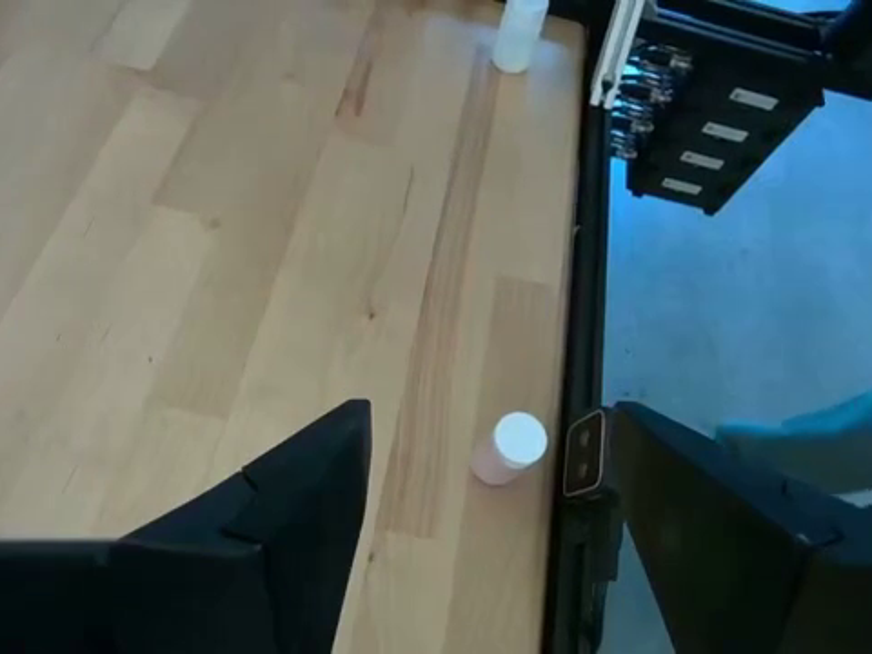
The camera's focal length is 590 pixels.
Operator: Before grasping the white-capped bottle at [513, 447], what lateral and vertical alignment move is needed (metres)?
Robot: Right by 0.026m / down by 0.095m.
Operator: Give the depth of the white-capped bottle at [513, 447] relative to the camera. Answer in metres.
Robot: 0.286m.
